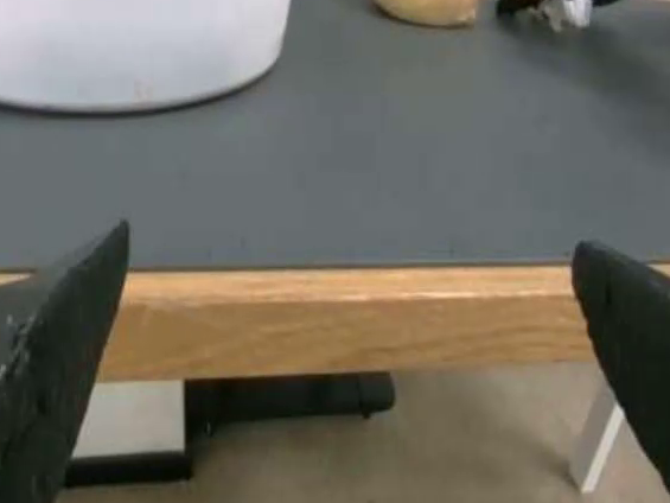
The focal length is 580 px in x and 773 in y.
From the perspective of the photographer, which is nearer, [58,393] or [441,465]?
[58,393]

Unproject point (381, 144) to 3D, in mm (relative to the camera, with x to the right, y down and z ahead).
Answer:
(20, -36, 259)

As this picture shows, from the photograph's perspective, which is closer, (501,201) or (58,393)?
(58,393)

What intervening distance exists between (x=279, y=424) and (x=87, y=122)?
40.46 inches

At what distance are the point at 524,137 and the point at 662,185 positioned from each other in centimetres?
6.0

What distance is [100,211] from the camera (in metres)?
0.19

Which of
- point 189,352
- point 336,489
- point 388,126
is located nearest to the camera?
point 189,352

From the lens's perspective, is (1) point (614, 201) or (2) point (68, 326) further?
(1) point (614, 201)

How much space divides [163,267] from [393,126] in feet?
0.45

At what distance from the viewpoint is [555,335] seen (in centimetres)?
19.6

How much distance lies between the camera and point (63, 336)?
0.310 ft

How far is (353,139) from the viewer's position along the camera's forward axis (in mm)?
260

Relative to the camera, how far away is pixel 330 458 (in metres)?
1.17

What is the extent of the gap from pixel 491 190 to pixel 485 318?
0.06m

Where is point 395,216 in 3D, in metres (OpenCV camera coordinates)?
(0.022, -0.010, 0.214)

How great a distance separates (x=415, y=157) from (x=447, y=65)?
0.385 feet

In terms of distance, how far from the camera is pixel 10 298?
0.297ft

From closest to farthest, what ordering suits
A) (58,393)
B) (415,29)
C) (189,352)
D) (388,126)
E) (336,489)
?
(58,393) < (189,352) < (388,126) < (415,29) < (336,489)

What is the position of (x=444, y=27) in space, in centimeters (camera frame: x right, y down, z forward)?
(7.7, -11.9, 41.7)

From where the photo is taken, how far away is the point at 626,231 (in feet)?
0.73

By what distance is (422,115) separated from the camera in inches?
11.35

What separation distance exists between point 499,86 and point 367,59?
77mm

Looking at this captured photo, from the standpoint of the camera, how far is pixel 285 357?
178mm
